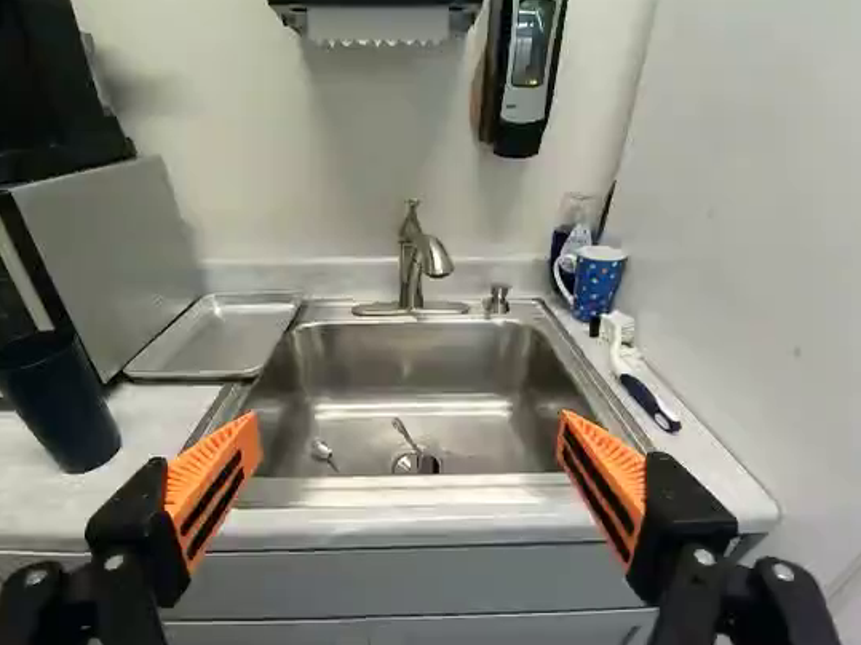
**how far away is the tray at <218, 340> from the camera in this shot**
Roughly 75.7 centimetres.

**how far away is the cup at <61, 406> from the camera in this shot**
Roughly 43.7 centimetres.

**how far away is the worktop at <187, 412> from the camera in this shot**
Roughly 58.2 centimetres.

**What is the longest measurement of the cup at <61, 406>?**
Roughly 18.5 centimetres.

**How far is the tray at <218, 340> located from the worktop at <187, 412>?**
Roughly 21.0 centimetres.

